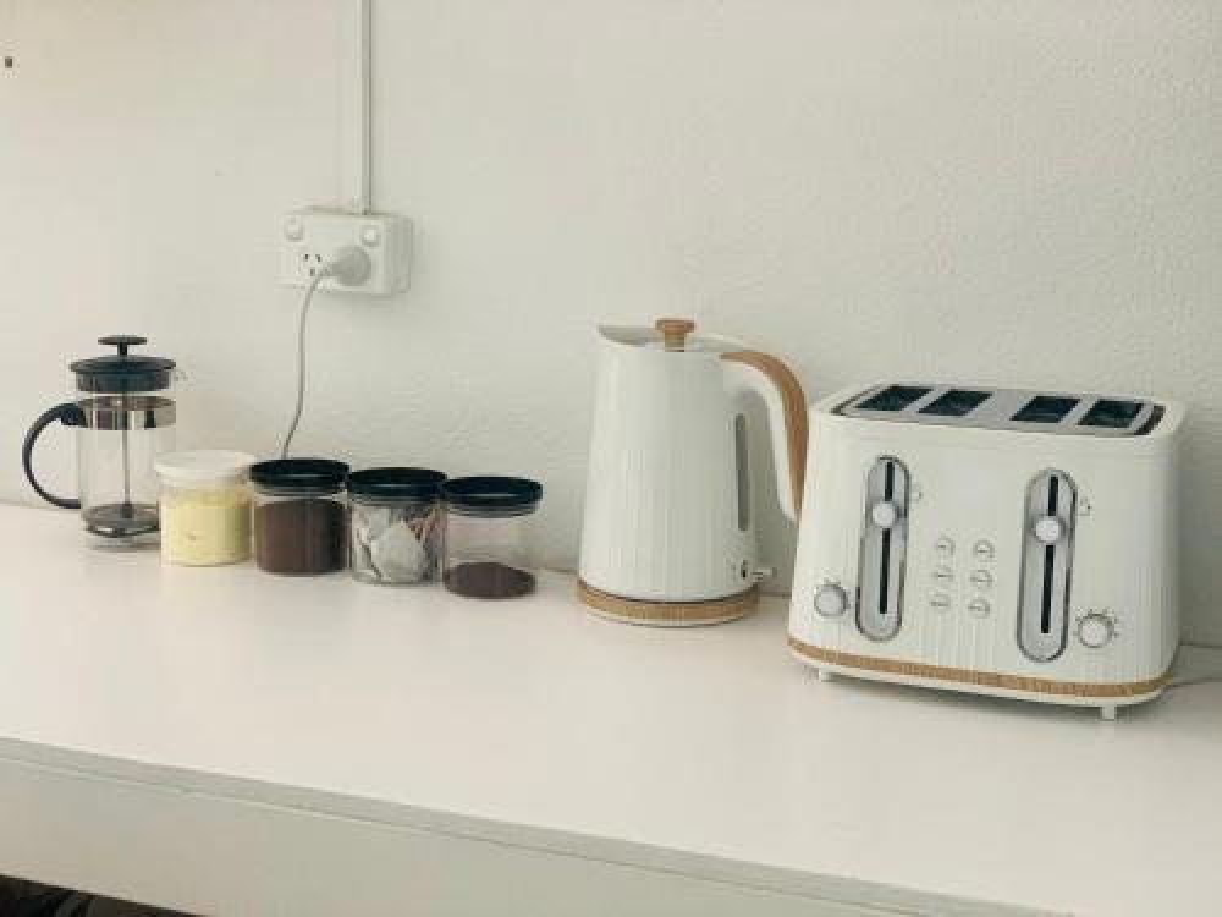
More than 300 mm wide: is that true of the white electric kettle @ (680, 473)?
nope

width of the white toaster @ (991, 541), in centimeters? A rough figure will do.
Somewhere near 29 cm.

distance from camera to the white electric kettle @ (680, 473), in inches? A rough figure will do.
I'd estimate 95 in.

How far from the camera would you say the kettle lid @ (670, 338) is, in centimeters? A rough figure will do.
It's 243 cm away.

